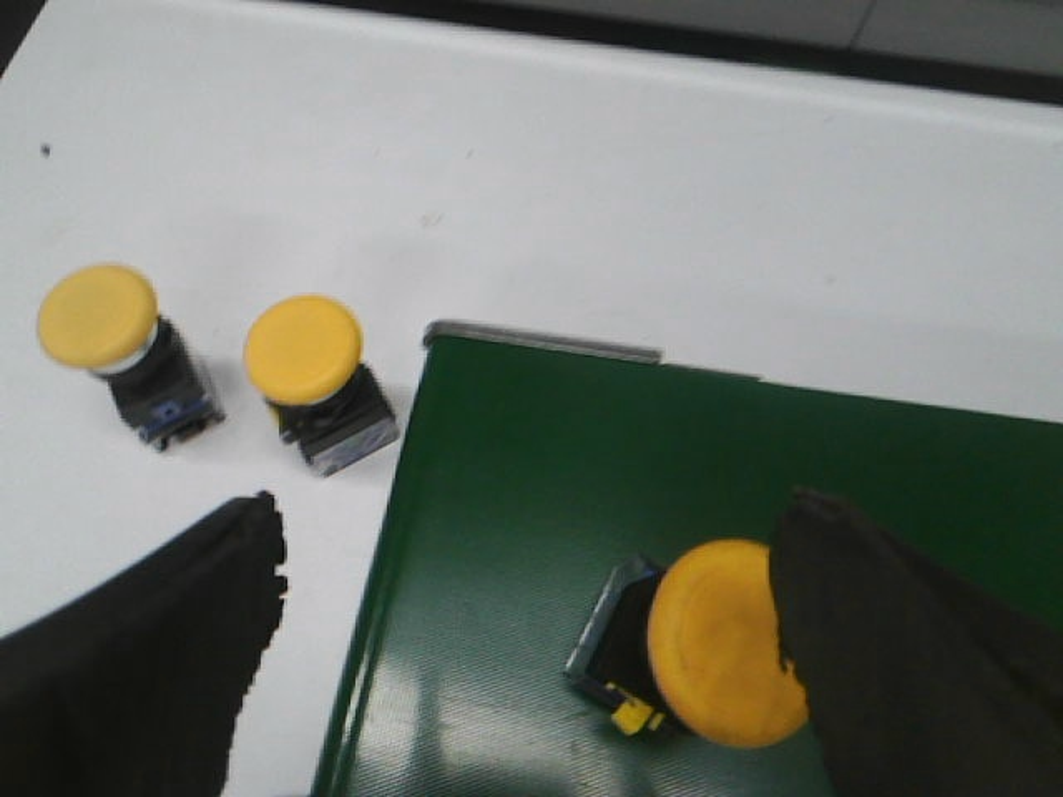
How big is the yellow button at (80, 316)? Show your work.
Real size ≈ 3.8 cm
Opposite edges: (39, 316), (156, 316)
Size in pixels = 156 − 39 = 117 px
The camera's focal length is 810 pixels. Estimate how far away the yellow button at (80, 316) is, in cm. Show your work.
Depth = focal length × real size / size in pixels = 810 × 3.8 / 117 = 26.3 cm
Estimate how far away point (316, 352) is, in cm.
26.3
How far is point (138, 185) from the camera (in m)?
0.389
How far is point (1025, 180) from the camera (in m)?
0.383
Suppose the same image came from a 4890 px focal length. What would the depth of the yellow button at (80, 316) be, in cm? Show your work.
Depth = focal length × real size / size in pixels = 4890 × 3.8 / 117 = 158.8 cm
